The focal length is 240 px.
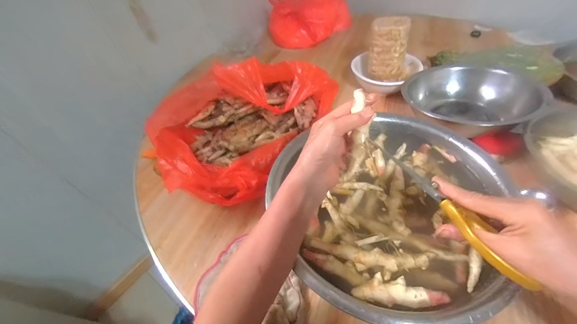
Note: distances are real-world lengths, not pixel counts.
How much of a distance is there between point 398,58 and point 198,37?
2.588ft

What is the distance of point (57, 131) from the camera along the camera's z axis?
816 mm

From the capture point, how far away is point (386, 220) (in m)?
0.379

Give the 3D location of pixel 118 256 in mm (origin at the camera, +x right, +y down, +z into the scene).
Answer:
(-744, 413, 1064)

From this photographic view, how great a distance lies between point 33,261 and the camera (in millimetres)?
775

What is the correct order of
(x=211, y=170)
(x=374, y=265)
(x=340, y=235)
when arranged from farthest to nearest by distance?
(x=211, y=170), (x=340, y=235), (x=374, y=265)

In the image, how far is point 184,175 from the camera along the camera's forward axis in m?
0.430

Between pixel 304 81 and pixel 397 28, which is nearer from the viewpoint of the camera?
pixel 304 81

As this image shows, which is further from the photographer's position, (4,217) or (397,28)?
(4,217)

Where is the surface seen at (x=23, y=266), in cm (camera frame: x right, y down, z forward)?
(-81.0, 32.0, 74.5)

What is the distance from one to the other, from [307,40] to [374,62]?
34.0cm

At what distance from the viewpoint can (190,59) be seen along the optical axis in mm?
1000

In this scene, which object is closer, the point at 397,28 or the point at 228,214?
the point at 228,214

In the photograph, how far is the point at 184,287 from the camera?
413 mm

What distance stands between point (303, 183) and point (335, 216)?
114 millimetres

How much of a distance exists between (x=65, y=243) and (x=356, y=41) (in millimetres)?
1336

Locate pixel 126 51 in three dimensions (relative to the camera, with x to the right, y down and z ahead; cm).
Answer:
(-55.5, -37.8, 83.3)

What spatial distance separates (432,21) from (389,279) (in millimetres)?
1068

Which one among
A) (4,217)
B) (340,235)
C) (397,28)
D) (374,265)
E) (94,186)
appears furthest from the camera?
(94,186)

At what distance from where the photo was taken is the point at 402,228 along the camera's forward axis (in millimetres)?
361

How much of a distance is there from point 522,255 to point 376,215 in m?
0.176

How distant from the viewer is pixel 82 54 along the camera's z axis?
2.481 feet

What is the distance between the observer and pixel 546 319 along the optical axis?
340 mm
